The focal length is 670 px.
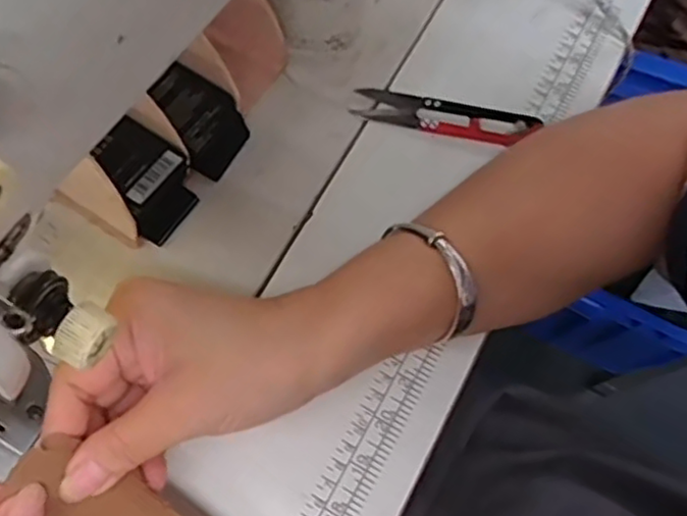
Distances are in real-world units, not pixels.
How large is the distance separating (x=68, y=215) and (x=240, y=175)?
3.77 inches

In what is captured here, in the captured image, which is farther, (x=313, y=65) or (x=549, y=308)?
(x=313, y=65)

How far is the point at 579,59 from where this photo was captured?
44.0cm

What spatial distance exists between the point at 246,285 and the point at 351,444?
0.319 ft

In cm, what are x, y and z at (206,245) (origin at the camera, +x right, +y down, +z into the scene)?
(-7.4, -0.6, 35.3)

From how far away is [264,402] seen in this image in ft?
0.852

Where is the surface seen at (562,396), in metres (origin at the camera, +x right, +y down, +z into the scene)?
(0.345, 0.228, 1.138)

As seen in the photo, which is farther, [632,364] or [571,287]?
[632,364]

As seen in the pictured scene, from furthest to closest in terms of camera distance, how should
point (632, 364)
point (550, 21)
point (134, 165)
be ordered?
point (632, 364), point (550, 21), point (134, 165)

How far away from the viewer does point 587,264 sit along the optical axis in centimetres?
33.1

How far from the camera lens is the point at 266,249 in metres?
0.359

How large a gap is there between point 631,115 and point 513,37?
11.0 centimetres

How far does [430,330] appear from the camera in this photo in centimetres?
30.9

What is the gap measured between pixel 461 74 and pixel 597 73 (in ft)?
0.292

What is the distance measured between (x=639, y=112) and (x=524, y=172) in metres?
0.067

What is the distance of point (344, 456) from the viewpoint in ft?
1.055

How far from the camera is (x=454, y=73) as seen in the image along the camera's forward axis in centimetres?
40.8

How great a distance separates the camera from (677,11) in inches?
23.70

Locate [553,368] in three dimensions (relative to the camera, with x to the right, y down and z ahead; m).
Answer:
(0.326, 0.180, 1.118)

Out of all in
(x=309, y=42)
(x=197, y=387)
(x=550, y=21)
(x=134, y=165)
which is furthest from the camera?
(x=550, y=21)

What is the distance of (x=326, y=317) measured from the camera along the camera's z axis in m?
0.279

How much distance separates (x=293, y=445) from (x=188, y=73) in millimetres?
202

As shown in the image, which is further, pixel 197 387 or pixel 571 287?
pixel 571 287
